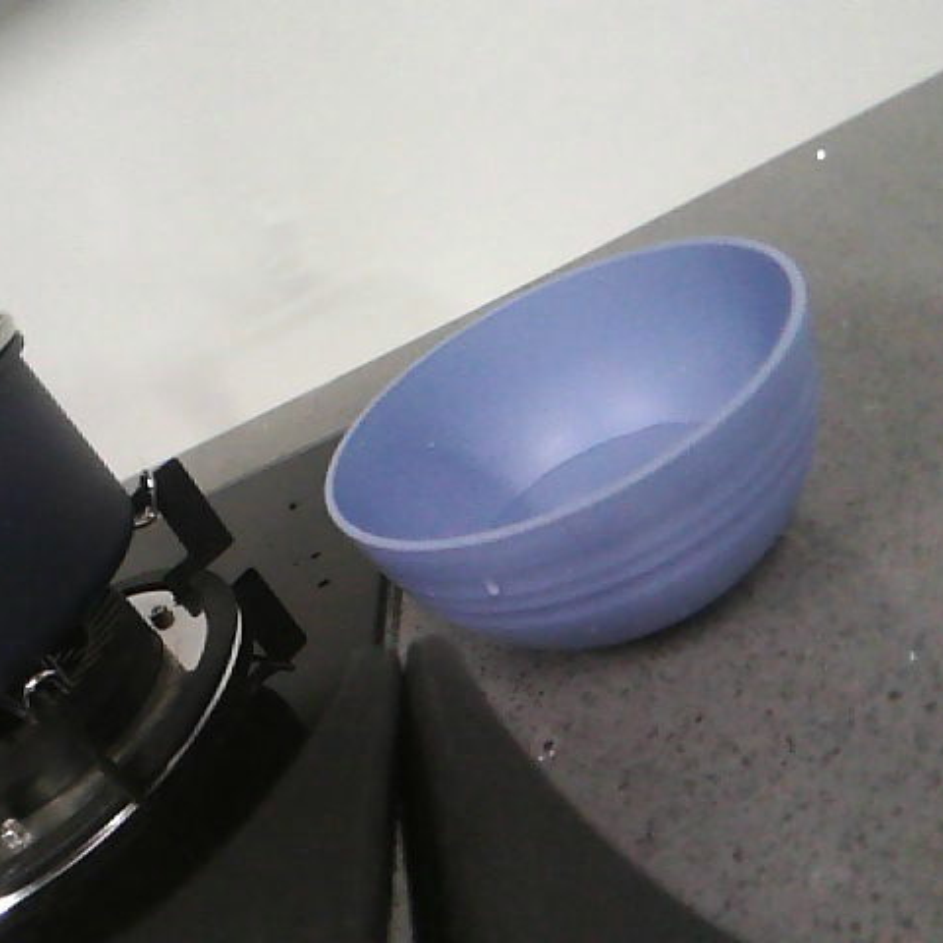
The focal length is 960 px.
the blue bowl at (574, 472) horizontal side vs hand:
right
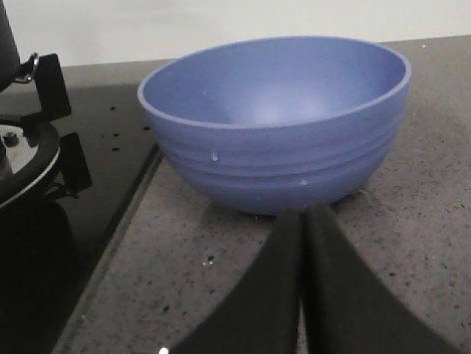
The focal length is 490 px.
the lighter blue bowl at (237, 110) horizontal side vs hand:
left
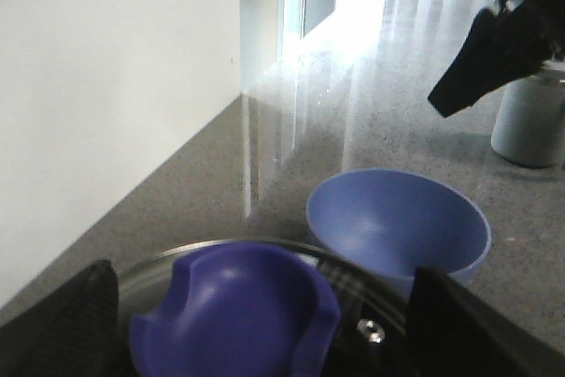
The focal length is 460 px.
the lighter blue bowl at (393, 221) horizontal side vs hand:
right
